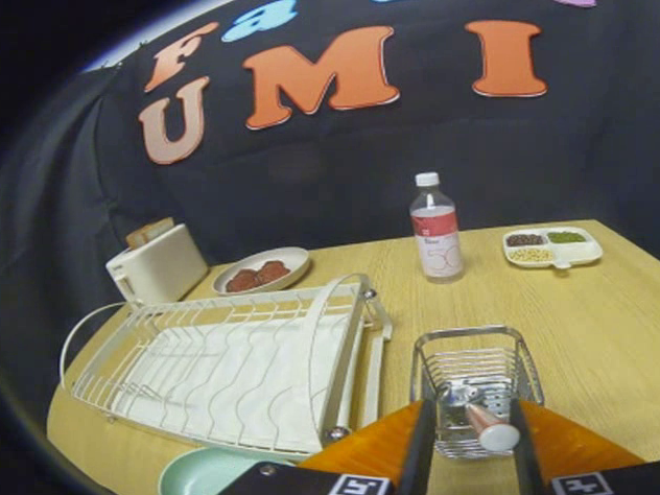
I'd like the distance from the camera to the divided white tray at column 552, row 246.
0.446 meters
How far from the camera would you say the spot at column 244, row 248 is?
0.850 meters
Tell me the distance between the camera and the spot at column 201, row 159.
0.786 meters
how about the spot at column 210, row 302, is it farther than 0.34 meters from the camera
yes
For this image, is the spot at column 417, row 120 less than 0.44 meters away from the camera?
no
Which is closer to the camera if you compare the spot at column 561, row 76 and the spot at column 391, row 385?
the spot at column 391, row 385
